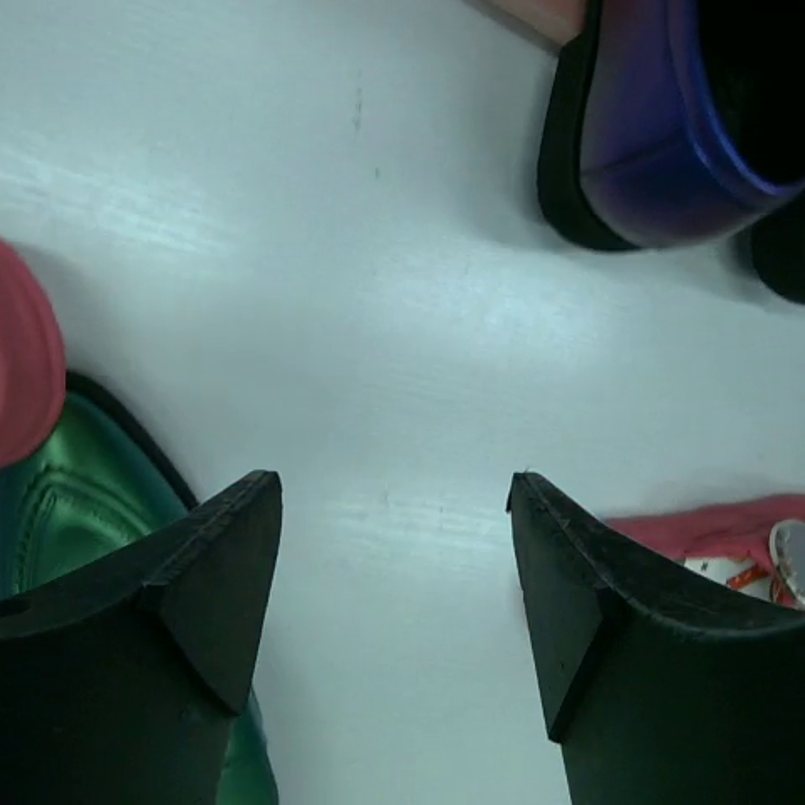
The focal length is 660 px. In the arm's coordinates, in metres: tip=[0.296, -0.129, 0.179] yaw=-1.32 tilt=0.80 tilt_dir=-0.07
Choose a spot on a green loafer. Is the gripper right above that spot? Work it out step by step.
Green loafer: at (56, 519)
Where the gripper would land: (297, 397)
Error right in the picture ≈ -0.097 m
Error up in the picture ≈ -0.036 m
Picture right, in the arm's axes = (cos(yaw), sin(yaw)) = (cos(-1.32), sin(-1.32)) = (0.248, -0.969)
Picture up, in the arm's axes = (-sin(yaw), cos(yaw)) = (0.969, 0.248)
Move = error right × picture right + error up × picture up = -0.097 × (0.248, -0.969) + (-0.036) × (0.969, 0.248) = (-0.059, 0.085) m
Target = tip + move = (0.296, -0.129) + (-0.059, 0.085) = (0.237, -0.044) m
Length of the move = √((-0.059)² + 0.085²) = 0.103 m
Lined up (within 0.02 m)? 0.103 ≥ 0.02, so no
